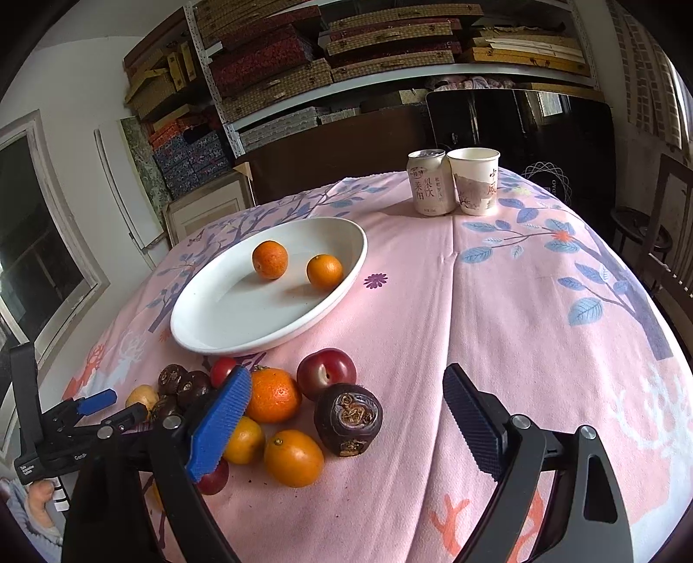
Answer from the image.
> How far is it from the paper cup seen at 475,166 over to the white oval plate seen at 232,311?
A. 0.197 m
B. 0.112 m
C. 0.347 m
C
